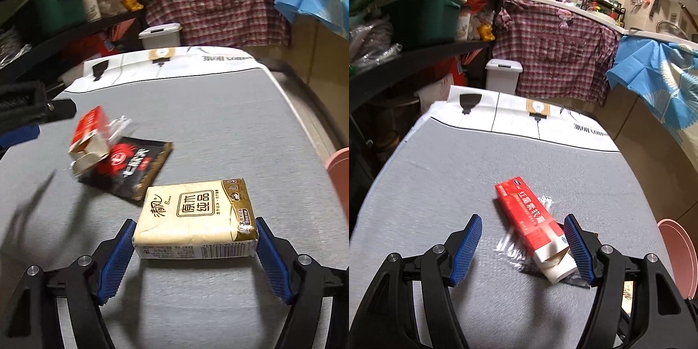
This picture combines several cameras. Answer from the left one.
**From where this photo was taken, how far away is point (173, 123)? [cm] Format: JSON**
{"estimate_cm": 23.0}

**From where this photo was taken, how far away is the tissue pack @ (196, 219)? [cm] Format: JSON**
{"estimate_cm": 10.6}

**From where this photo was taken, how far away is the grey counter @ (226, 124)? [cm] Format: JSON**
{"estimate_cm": 20.9}

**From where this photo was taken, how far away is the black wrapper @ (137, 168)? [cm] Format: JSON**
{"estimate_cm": 17.9}

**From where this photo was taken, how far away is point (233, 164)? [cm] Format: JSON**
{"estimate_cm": 17.1}

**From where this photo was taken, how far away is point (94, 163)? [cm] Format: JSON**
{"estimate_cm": 16.3}

